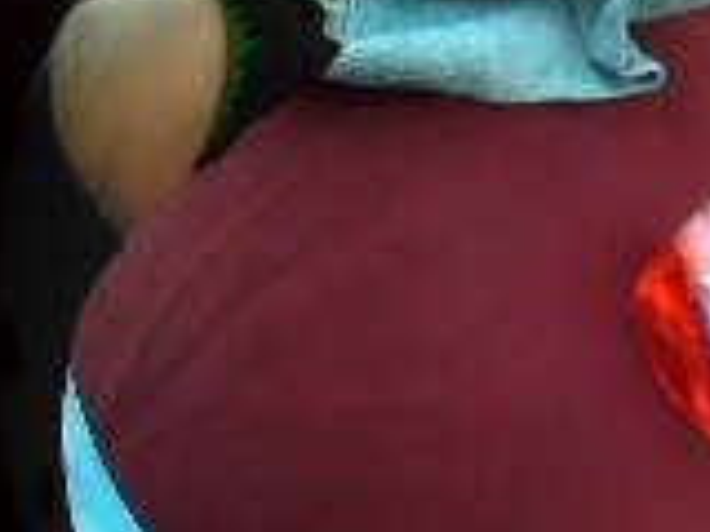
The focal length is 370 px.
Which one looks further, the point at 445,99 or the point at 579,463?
the point at 445,99

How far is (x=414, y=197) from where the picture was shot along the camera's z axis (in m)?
0.128

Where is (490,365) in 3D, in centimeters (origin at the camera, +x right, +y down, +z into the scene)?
(4.3, 3.3, 11.2)

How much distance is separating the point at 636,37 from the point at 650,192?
106mm

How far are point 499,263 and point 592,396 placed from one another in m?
0.059

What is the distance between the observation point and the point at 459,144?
0.428 ft

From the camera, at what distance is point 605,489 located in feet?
0.309

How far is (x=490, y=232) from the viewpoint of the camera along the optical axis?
121mm

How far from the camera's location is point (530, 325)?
0.112 metres

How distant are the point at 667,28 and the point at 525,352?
217 mm

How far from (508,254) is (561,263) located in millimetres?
20

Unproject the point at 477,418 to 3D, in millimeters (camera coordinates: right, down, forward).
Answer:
(37, 51, 110)

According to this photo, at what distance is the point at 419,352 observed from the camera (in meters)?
0.117

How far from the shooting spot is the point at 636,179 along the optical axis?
4.55 inches

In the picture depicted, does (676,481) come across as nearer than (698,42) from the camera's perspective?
Yes

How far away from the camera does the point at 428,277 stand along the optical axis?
4.78 inches

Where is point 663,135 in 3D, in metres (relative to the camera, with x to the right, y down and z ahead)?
(0.132, -0.067, 0.118)

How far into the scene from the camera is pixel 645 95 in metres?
0.123

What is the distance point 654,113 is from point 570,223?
83mm

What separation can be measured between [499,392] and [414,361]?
0.099 ft
